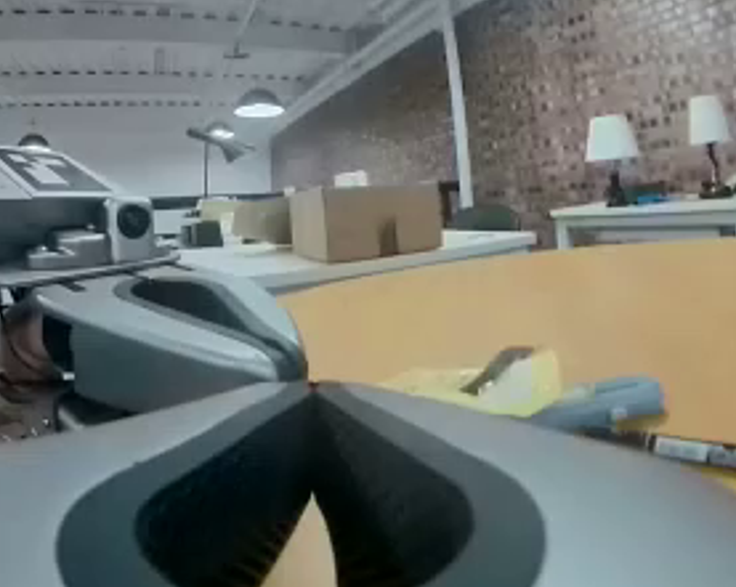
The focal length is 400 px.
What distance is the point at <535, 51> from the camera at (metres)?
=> 2.206m
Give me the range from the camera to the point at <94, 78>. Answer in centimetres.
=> 362.2cm
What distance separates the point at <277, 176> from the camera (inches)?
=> 209.7in
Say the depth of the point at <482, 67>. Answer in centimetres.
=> 263.0cm
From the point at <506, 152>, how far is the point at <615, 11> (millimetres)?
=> 1182mm
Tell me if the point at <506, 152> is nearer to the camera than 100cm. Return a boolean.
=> false
